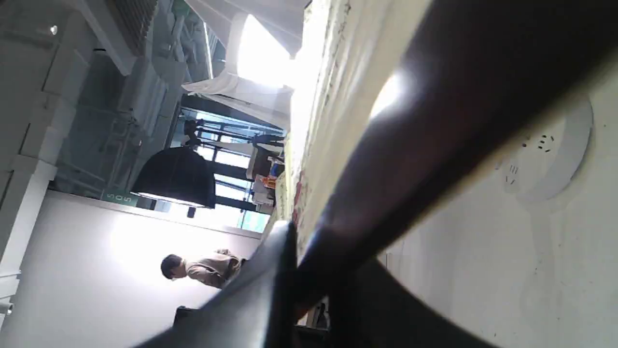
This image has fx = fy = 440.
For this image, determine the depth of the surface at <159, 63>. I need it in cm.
555.6 centimeters.
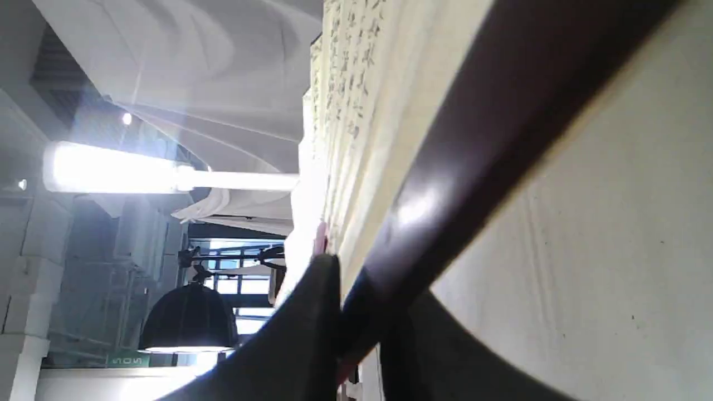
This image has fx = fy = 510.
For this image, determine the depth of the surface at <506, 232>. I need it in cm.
41.8 centimeters.
